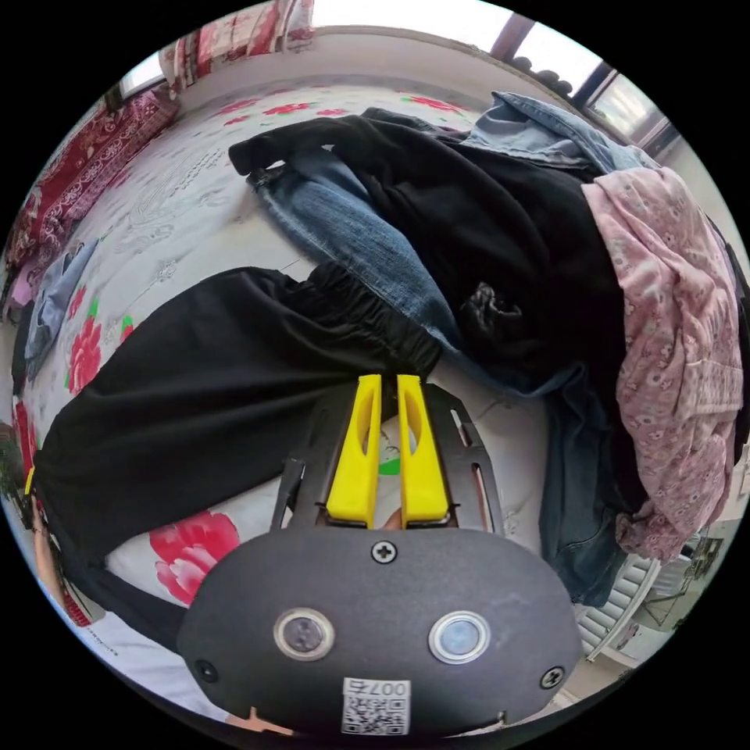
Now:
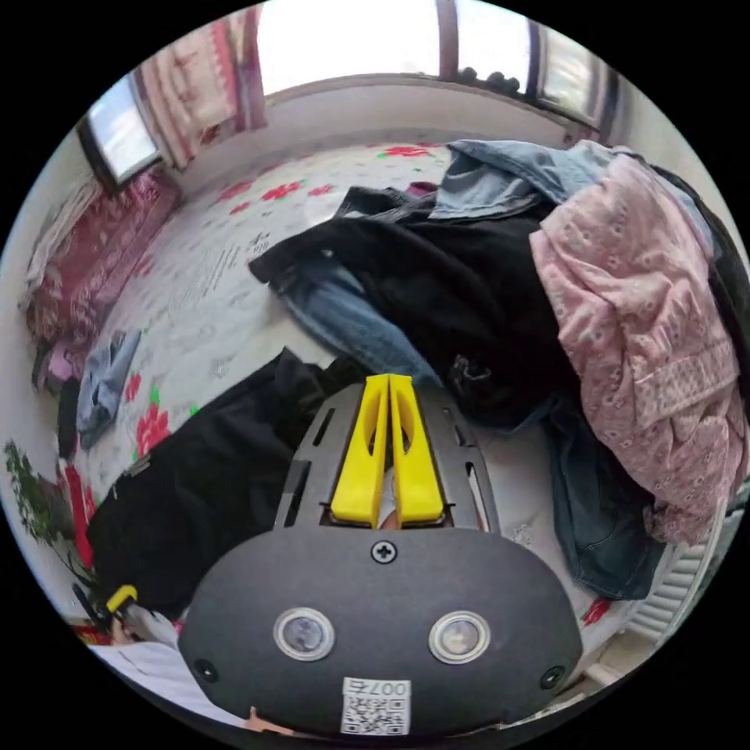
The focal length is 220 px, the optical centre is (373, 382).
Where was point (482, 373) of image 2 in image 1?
[511, 311]
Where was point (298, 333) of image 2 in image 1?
[269, 230]
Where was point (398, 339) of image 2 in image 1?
[404, 248]
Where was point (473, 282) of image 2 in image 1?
[512, 205]
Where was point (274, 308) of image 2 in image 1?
[247, 202]
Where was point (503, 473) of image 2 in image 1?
[500, 446]
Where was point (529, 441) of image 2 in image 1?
[532, 417]
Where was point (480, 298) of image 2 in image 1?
[519, 224]
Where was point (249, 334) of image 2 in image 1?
[210, 231]
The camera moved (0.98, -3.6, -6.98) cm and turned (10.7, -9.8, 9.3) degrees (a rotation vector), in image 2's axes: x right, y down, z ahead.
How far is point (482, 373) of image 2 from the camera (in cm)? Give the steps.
Same point in image 1: (511, 311)
Lens distortion: too large to triangulate
Depth by eye ≈ 19.7 cm
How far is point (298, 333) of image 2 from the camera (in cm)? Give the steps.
Same point in image 1: (269, 230)
Lens distortion: too large to triangulate
Depth by eye ≈ 31.1 cm
